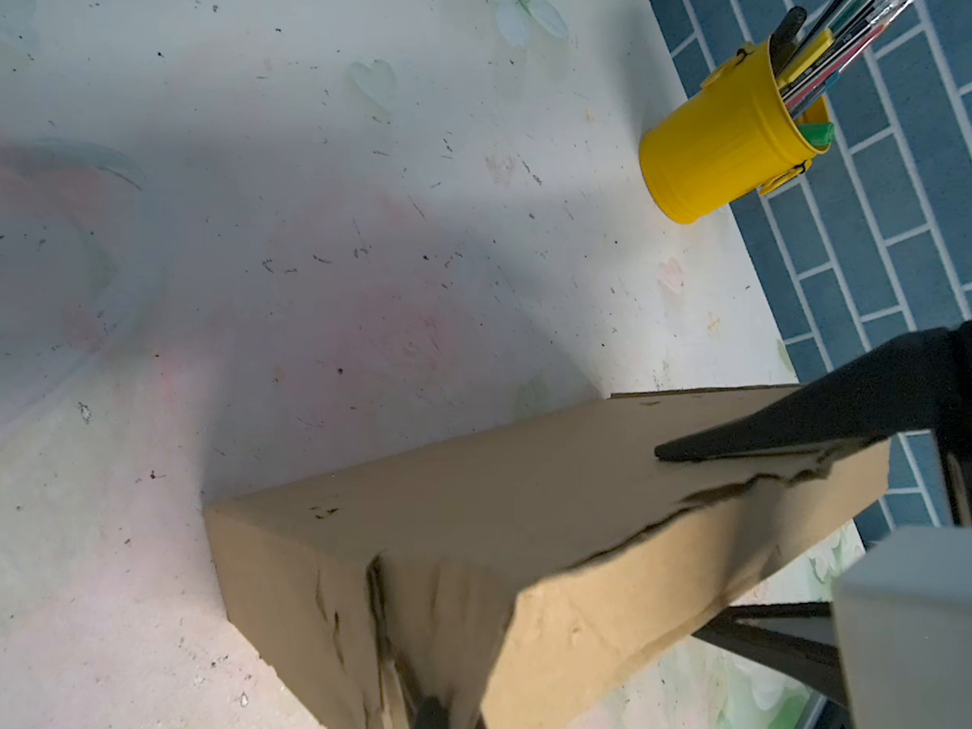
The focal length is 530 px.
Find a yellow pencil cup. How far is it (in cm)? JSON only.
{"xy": [726, 146], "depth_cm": 43.9}
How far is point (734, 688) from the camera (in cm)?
42.4
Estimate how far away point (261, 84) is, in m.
0.303
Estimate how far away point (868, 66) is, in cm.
50.9
